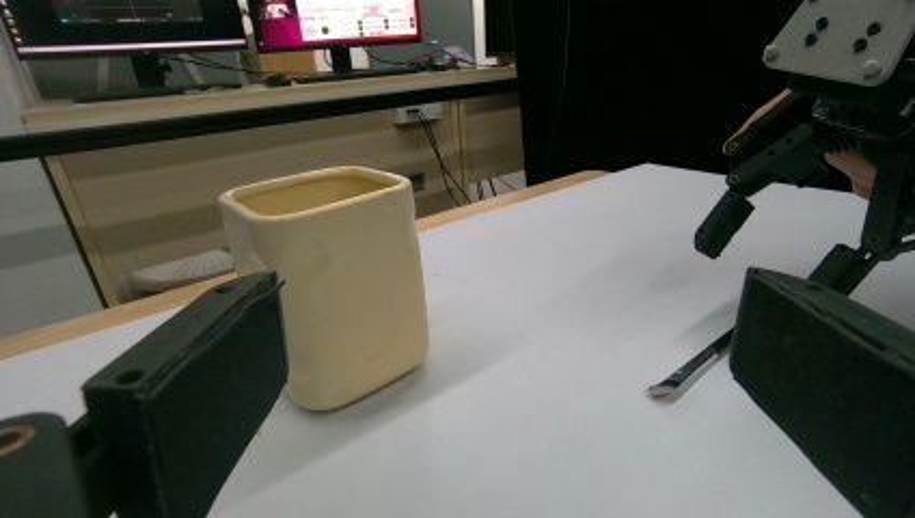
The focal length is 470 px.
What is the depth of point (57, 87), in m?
1.633
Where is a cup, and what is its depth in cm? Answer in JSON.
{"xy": [318, 225], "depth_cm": 20.6}
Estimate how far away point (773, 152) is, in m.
0.265
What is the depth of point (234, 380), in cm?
7.2
